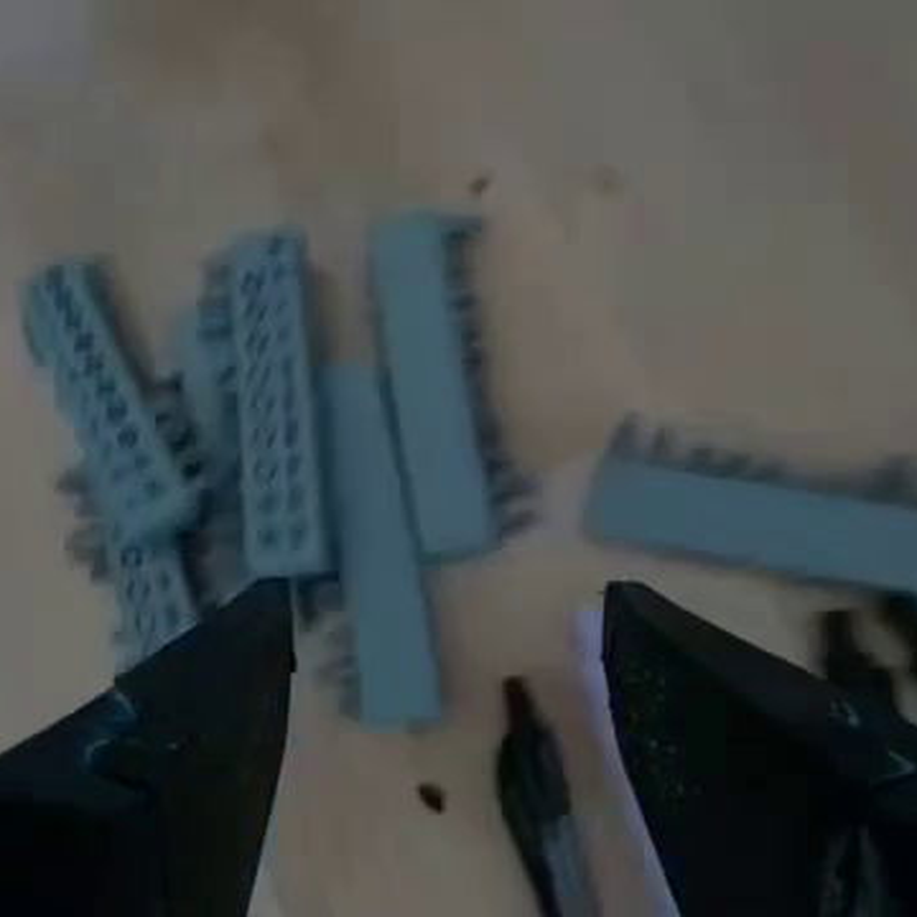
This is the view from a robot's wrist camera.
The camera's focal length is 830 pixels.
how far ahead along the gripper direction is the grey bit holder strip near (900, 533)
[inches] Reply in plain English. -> The remaining forward travel before the fingers are even with the grey bit holder strip near (900, 533) is 2.5in.
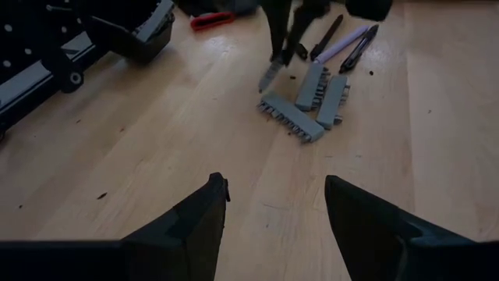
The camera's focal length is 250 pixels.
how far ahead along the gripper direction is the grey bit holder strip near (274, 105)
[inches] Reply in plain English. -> The remaining forward travel before the fingers are even with the grey bit holder strip near (274, 105) is 7.4in.
